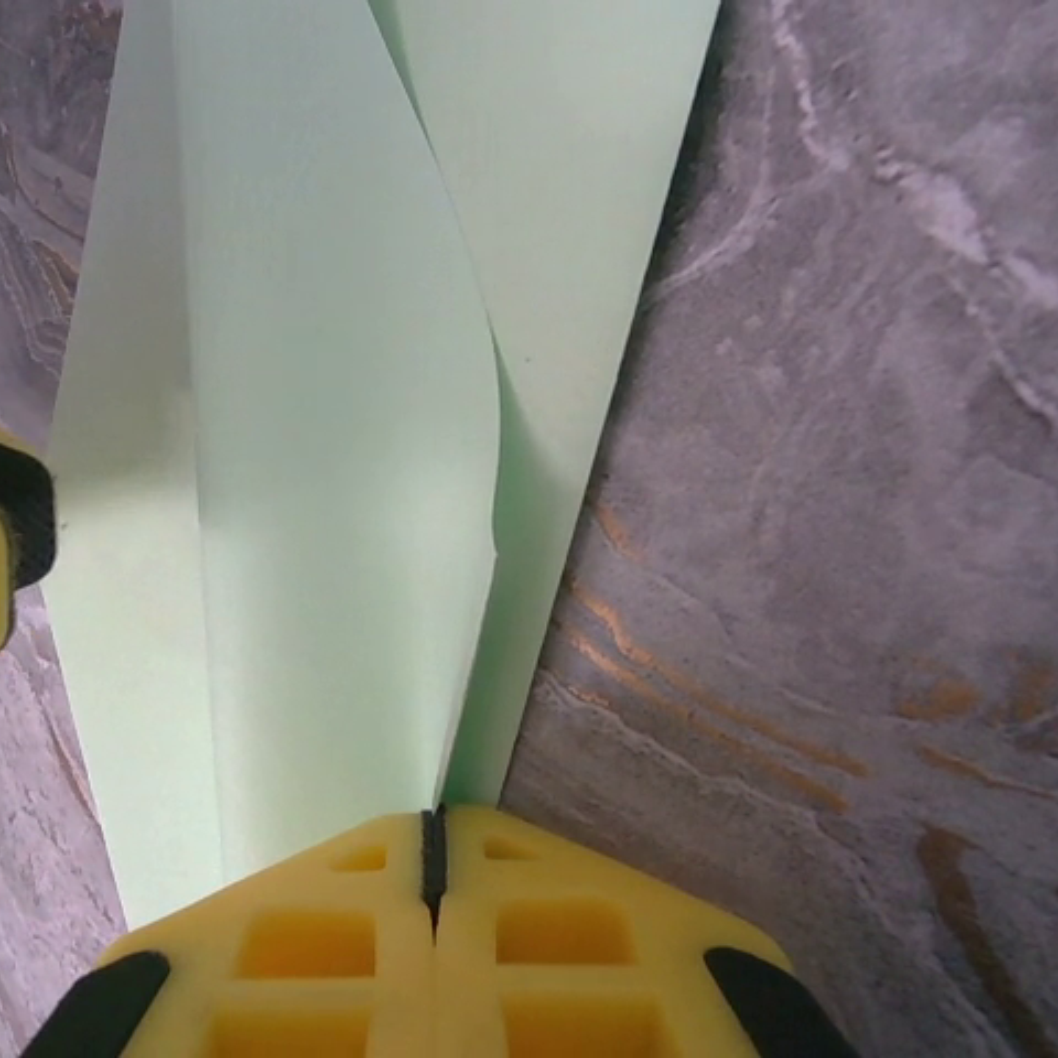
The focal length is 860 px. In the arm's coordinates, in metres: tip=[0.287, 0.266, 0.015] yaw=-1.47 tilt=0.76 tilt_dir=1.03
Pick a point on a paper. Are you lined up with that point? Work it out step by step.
Paper: pixel (336, 375)
Where the gripper would land if lowered vertically: (457, 844)
Offset right in the image ≈ -0.013 m
Offset up in the image ≈ 0.054 m
Image right, in the arm's axes = (cos(yaw), sin(yaw)) = (cos(-1.47), sin(-1.47)) = (0.101, -0.995)
Image up, in the arm's axes = (-sin(yaw), cos(yaw)) = (0.995, 0.101)
Move = offset right × image right + offset up × image up = -0.013 × (0.101, -0.995) + 0.054 × (0.995, 0.101) = (0.052, 0.018) m
New position = tip + move = (0.287, 0.266) + (0.052, 0.018) = (0.339, 0.284) m
Distance to move = √(0.052² + 0.018²) = 0.055 m
Lined up (within 0.02 m)? 0.055 ≥ 0.02, so no
